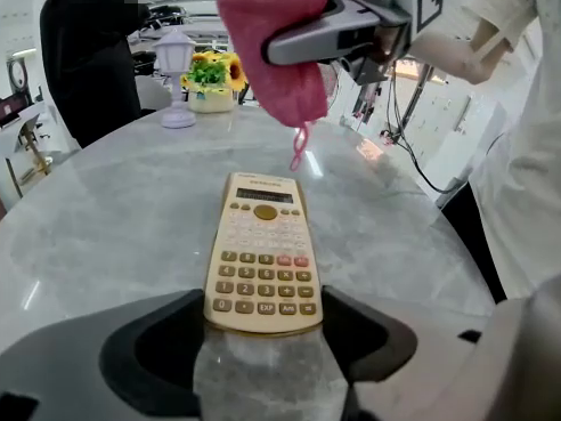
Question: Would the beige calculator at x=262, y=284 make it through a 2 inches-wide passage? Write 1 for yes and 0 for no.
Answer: 0

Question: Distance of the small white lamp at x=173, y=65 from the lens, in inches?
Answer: 9.5 inches

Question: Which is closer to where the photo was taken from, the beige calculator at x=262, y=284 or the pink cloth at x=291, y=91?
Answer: the beige calculator

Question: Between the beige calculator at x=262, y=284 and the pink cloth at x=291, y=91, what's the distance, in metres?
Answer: 0.167 metres

